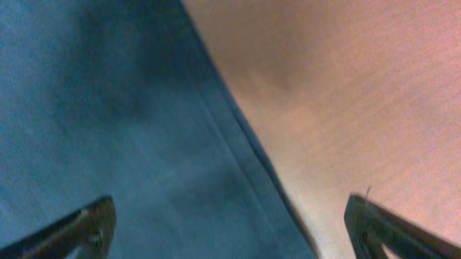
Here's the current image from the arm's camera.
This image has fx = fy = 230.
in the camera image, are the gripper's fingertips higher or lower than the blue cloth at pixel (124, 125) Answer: Lower
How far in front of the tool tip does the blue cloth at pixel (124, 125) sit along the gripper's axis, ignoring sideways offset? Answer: ~66 mm
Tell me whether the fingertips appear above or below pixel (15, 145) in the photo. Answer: Below
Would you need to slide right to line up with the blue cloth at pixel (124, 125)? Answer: No
